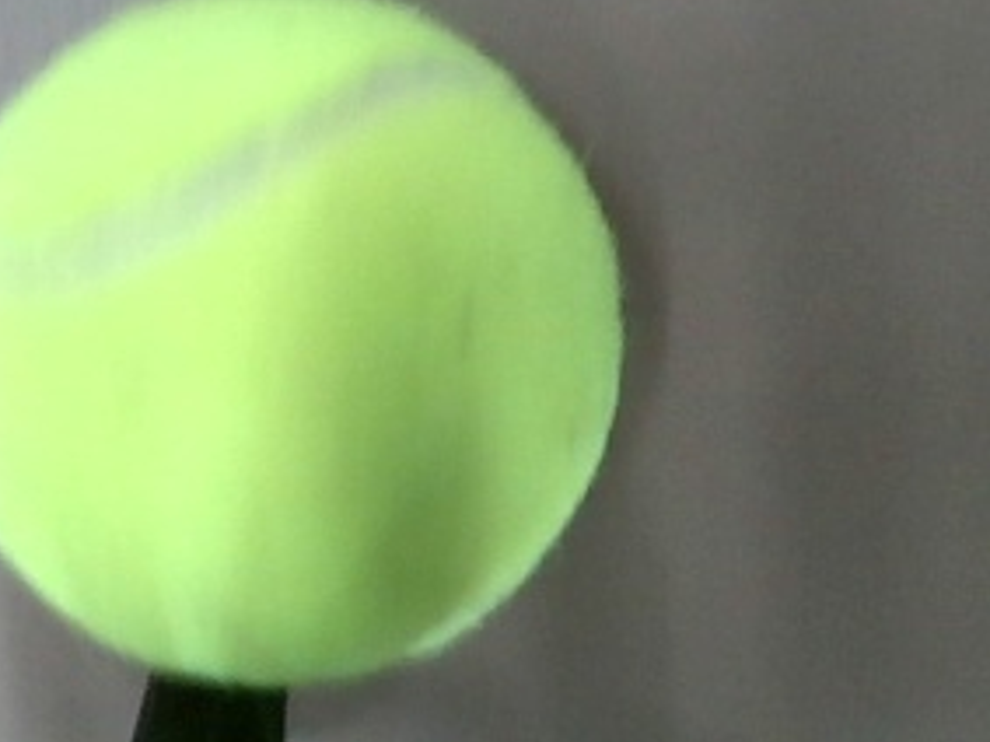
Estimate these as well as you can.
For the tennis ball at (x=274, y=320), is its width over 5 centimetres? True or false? True.
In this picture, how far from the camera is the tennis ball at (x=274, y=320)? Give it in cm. 12.8
